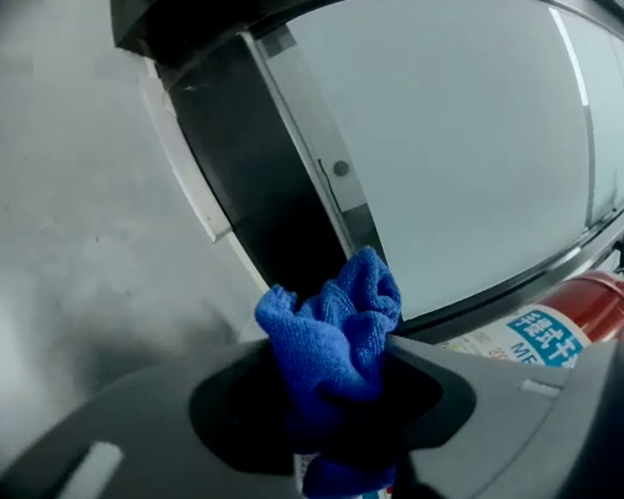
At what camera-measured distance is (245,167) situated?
26.5 centimetres

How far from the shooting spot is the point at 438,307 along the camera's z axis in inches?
14.15

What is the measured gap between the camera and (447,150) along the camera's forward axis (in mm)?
226

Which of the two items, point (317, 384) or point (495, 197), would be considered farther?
point (495, 197)

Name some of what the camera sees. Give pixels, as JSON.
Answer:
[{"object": "cloth", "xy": [338, 325]}]

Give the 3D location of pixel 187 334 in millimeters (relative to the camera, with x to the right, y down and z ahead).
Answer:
(-142, 96, 184)

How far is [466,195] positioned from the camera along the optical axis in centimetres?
25.0

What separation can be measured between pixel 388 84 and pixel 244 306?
1.313 ft

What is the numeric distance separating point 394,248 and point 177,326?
1.099 ft

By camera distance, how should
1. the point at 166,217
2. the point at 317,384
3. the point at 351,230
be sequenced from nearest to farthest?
1. the point at 317,384
2. the point at 166,217
3. the point at 351,230

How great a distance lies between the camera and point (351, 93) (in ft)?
0.700

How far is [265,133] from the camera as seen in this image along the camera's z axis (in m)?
0.239

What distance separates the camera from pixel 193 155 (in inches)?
10.38

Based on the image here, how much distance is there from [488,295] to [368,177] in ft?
1.242

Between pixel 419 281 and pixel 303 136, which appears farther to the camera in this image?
pixel 419 281

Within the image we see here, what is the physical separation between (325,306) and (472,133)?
346mm

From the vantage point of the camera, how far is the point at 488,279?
12.23 inches

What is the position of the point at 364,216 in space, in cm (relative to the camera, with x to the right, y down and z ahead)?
(8.5, -5.5, 29.2)
